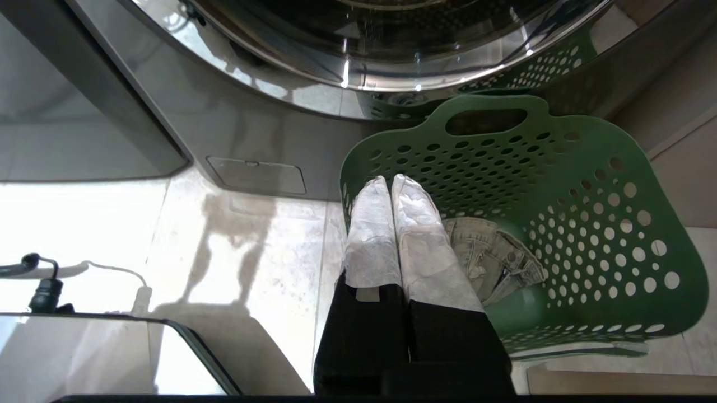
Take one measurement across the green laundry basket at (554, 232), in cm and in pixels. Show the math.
Physical size: about 35.2 cm
Edges: (417, 126), (681, 331)
Apparent size = sqrt((681 - 417)^2 + (331 - 126)^2) = 334 px
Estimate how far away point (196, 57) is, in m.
0.40
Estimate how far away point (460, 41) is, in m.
0.38
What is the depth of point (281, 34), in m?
0.37
